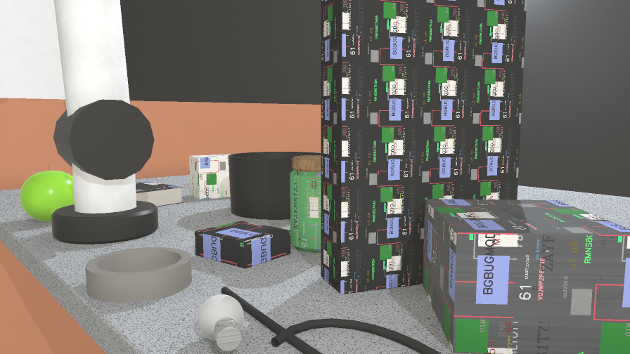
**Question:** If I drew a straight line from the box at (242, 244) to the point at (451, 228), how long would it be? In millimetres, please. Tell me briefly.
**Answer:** Between the box at (242, 244) and the point at (451, 228), the distance is 250 mm.

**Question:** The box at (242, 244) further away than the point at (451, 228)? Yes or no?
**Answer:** Yes.

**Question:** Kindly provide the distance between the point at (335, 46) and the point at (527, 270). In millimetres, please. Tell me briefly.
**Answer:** The point at (335, 46) and the point at (527, 270) sit about 241 mm from each other.

